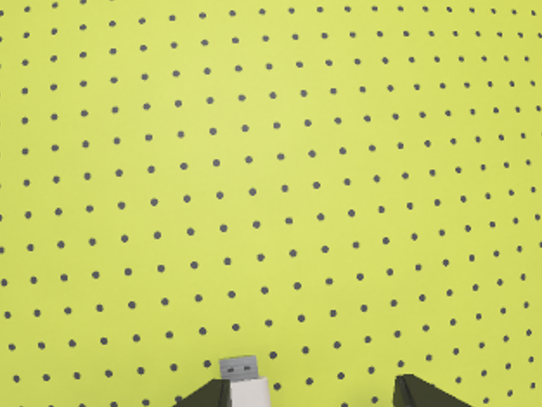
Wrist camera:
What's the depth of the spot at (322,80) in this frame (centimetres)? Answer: 21.6 centimetres
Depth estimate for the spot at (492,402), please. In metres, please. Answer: 0.209 metres
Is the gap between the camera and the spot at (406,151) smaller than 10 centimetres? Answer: no
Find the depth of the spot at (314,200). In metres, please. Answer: 0.209 metres
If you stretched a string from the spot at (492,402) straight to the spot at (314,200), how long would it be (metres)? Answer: 0.121 metres
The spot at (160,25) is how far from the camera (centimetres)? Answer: 21.0 centimetres
